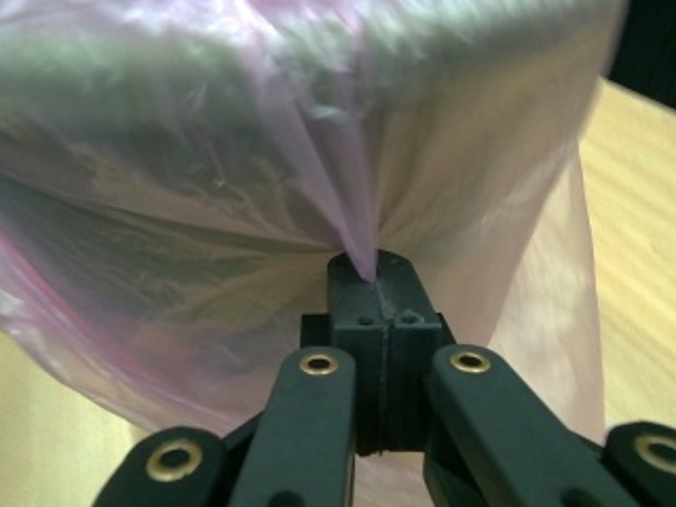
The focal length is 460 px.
[request] Compared to pixel x=157, y=362, how much farther from the lens is pixel x=567, y=243, in inches? Return JSON.
[reply] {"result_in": 6.3}
[request] the depth at pixel x=216, y=351, in inches? Return JSON.
[reply] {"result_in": 5.6}
[request] Pick the farther one: pixel x=628, y=104 or pixel x=3, y=100. Return JSON.
[reply] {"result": "pixel x=628, y=104"}
[request] Where along the depth axis is pixel x=440, y=461, counting from the camera, in inches? Return JSON.
[reply] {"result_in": 2.8}
